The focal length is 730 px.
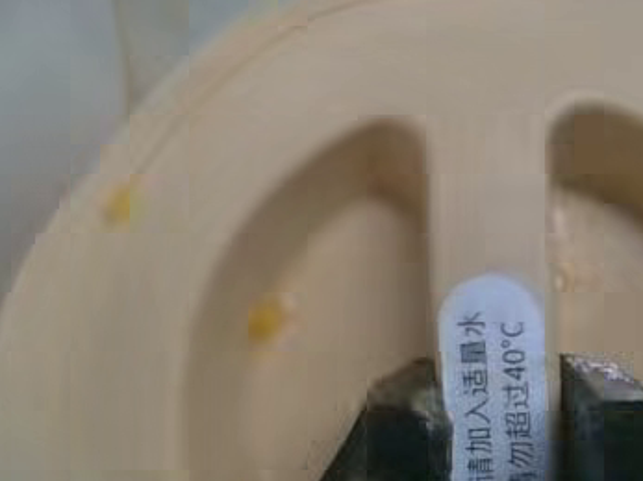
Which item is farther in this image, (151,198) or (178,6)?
(178,6)

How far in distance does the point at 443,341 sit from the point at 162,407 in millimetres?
40

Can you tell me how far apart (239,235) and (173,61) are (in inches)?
1.87

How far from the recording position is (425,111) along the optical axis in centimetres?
10.4

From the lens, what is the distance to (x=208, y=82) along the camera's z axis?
0.115 meters

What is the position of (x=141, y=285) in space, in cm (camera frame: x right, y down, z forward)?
(-2.5, 0.7, 10.7)

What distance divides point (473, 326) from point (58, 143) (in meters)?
0.075

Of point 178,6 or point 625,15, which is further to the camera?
point 178,6

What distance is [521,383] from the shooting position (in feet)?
0.281

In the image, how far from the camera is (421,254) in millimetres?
111

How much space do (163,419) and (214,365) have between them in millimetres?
11

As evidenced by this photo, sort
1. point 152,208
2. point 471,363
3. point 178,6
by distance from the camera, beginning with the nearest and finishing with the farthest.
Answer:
point 471,363, point 152,208, point 178,6

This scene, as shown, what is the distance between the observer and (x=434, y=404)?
0.084 m

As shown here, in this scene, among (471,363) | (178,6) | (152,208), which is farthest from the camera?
(178,6)

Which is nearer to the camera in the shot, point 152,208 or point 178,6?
point 152,208

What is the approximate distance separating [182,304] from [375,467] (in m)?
0.044

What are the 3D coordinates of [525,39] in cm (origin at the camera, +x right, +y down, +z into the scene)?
(2.9, -2.9, 10.5)

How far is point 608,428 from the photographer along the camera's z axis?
2.89 inches

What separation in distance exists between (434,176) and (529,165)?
0.013 meters

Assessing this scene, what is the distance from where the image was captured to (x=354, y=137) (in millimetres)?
108

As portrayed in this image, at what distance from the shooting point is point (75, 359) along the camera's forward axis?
0.348ft

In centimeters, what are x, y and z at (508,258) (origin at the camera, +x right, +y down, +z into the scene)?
(2.4, 0.2, 9.3)

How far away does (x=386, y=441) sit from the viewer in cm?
7.6
